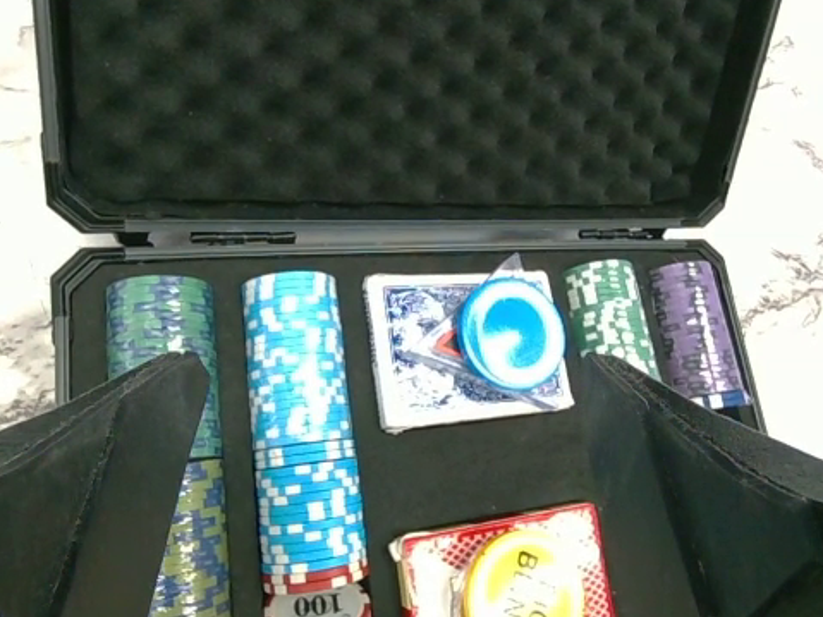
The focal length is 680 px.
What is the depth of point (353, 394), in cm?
27.9
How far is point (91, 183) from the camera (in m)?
0.267
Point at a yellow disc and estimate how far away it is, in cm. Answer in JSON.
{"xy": [524, 585], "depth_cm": 25.7}
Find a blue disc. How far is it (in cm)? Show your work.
Position in the image: (509, 323)
Edges: (471, 294), (553, 376)
Size in pixels = √((553 − 471)² + (376 − 294)²) = 116 px
Real size ≈ 4.9 cm
Distance = focal length × real size ÷ size in pixels = 680 × 4.9 ÷ 116 = 28.7 cm
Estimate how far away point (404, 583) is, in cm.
25.9
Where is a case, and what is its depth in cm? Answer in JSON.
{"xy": [346, 71], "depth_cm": 29.4}
